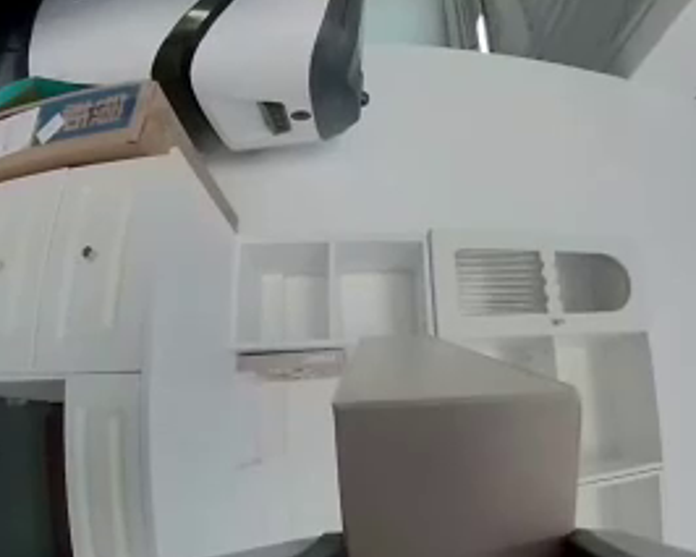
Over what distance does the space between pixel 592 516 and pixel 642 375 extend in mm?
512

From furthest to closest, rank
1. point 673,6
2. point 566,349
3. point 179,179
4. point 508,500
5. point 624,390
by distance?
point 673,6, point 566,349, point 624,390, point 179,179, point 508,500

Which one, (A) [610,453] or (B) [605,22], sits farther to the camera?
(B) [605,22]

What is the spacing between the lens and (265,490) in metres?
1.087

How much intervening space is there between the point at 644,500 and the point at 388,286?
3.524 feet

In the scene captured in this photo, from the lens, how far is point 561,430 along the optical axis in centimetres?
7.5

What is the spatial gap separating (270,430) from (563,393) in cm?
119.0

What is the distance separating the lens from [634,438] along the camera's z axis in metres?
0.932

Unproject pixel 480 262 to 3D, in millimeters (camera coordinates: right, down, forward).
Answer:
(348, -49, 1023)

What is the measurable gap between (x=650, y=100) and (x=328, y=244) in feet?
6.019

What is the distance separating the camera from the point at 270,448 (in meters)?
1.132

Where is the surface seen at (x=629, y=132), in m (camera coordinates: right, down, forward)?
(1.243, -0.743, 1.506)

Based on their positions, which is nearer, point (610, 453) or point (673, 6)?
point (610, 453)

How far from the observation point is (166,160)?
0.756 metres

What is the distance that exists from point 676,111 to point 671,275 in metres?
1.050

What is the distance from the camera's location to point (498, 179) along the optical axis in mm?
1411

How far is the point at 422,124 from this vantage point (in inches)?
59.57

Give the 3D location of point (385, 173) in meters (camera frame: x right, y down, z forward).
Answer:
(0.127, -0.379, 1.435)

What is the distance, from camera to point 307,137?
4.279 ft

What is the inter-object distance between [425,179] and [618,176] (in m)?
0.845

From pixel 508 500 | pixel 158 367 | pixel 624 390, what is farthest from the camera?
pixel 624 390

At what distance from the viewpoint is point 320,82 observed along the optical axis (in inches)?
40.14

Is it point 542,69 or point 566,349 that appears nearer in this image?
point 566,349
